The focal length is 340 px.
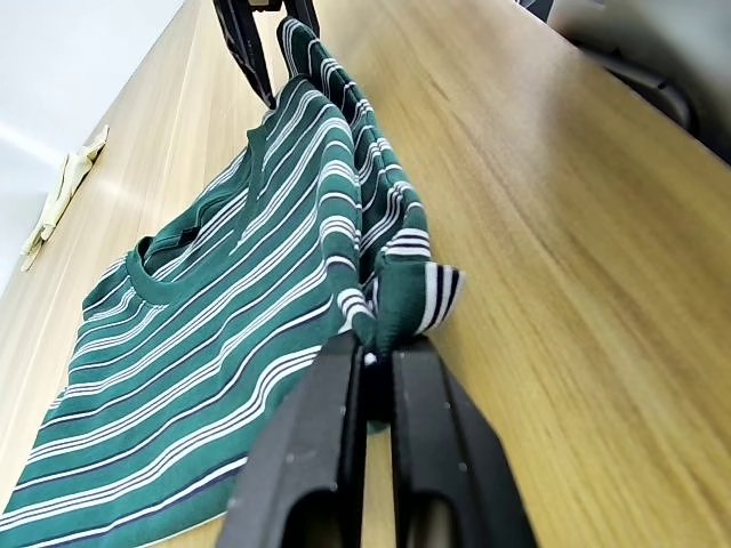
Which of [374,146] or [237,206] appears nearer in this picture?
[374,146]

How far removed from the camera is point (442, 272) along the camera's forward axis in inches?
3.39

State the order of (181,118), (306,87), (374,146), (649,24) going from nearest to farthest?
1. (649,24)
2. (374,146)
3. (306,87)
4. (181,118)

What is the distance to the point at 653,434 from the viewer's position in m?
0.07

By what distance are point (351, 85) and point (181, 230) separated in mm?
170

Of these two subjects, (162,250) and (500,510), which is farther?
(162,250)

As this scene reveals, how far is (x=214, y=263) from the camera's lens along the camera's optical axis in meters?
0.22

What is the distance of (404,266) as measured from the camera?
0.09m

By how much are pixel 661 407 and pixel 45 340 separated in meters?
0.52

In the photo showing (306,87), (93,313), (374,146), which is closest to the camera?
(374,146)

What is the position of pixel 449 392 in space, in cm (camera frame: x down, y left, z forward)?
(1.8, -1.5, 6.7)

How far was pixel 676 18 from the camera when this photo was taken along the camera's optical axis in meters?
0.09

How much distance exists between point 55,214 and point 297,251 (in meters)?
0.68

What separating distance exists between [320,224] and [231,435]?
80 millimetres

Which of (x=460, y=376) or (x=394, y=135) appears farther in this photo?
(x=394, y=135)

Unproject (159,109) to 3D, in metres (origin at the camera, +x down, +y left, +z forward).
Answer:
(-0.261, 0.293, 0.479)

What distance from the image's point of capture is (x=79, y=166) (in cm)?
60.4

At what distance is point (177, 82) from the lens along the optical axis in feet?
1.57

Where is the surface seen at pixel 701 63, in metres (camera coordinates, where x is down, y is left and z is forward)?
(-0.062, -0.087, 0.088)

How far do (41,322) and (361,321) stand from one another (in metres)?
0.51

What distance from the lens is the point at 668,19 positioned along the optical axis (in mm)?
89

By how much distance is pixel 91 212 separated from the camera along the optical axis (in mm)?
471

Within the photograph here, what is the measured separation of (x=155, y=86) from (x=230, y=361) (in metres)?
0.62
